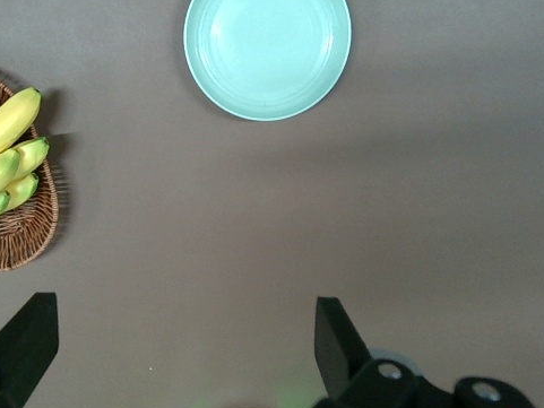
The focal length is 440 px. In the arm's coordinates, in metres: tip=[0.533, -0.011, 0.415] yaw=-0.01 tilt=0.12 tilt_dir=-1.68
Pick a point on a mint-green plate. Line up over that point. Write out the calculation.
Mint-green plate: at (268, 29)
Going straight down, the gripper lands at: (210, 139)
Offset right in the picture ≈ 0.075 m
Offset up in the picture ≈ 0.136 m
Picture right, in the arm's axes = (cos(yaw), sin(yaw)) = (cos(-0.01), sin(-0.01)) = (1.000, -0.010)
Picture up, in the arm's axes = (-sin(yaw), cos(yaw)) = (0.010, 1.000)
Move = offset right × picture right + offset up × picture up = 0.075 × (1.000, -0.010) + 0.136 × (0.010, 1.000) = (0.076, 0.135) m
Goal = tip + move = (0.533, -0.011) + (0.076, 0.135) = (0.609, 0.124) m
Distance to move = √(0.076² + 0.135²) = 0.155 m
Already lined up (within 0.02 m)? 0.155 ≥ 0.02, so no
